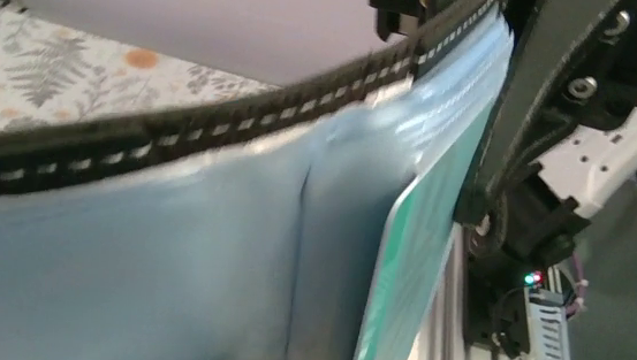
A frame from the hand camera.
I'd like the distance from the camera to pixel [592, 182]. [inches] Approx. 17.2 in
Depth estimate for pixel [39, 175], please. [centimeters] Approx. 4.8 cm
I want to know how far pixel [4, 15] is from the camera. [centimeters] Approx. 72.3 cm
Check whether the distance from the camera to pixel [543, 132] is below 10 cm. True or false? False
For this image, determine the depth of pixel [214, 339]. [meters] Approx. 0.090 m
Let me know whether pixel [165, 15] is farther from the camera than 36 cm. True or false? True
